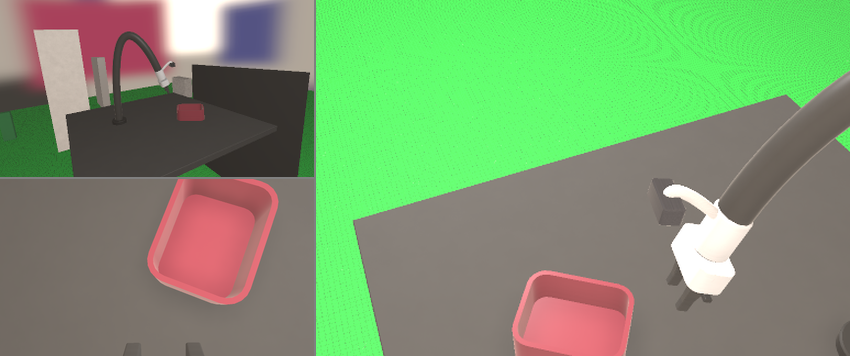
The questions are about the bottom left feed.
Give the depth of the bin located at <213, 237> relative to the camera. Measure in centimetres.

31.8cm.

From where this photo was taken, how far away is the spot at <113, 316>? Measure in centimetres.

31.8cm.

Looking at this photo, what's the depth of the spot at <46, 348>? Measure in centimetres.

32.2cm.

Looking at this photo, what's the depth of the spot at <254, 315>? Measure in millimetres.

295mm.

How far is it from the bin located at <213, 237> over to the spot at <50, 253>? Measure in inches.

10.5in.

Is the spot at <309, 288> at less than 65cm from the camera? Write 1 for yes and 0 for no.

1

